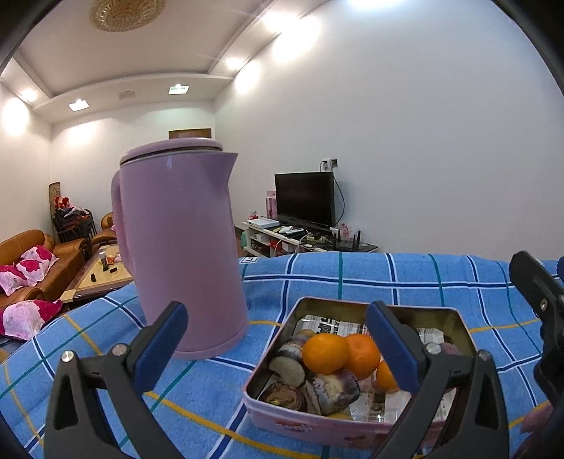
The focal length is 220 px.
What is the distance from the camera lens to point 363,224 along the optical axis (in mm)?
1590

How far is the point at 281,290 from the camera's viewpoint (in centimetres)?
30.7

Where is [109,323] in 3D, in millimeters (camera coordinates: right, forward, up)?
(-230, 215, -113)

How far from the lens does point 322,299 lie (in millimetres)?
243

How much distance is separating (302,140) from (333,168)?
502 mm

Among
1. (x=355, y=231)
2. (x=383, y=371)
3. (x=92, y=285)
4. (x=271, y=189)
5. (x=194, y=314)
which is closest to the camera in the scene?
(x=383, y=371)

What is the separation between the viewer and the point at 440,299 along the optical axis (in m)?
0.23

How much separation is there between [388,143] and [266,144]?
5.376ft

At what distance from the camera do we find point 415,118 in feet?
3.30

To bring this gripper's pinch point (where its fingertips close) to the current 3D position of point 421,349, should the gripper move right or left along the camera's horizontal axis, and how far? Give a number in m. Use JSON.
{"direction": "right", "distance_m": 0.057}

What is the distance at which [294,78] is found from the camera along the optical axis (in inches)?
71.36

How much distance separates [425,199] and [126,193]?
146.8 centimetres

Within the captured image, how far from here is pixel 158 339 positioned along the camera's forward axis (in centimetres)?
7.2

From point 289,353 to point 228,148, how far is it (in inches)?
151.47

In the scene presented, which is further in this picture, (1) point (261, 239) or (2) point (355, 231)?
(1) point (261, 239)

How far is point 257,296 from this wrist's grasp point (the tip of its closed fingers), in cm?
19.7

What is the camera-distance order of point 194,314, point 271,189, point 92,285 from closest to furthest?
point 194,314 → point 92,285 → point 271,189

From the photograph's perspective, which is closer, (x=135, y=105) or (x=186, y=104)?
(x=135, y=105)

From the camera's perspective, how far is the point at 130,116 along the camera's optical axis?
9.716ft

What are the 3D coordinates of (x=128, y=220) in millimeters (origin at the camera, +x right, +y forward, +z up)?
(-142, 172, 21)

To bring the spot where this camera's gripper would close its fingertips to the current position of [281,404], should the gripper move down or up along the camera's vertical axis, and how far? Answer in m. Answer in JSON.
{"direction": "down", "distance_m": 0.089}

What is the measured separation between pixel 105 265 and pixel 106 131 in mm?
3338

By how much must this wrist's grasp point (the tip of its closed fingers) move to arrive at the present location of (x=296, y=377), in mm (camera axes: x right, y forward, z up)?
(18, 32, -85)

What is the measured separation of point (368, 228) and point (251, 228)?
134.8 centimetres

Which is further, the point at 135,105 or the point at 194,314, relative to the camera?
the point at 135,105

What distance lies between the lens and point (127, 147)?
10.187 ft

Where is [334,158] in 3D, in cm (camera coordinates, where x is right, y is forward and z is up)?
(49.8, 169.6, 70.8)
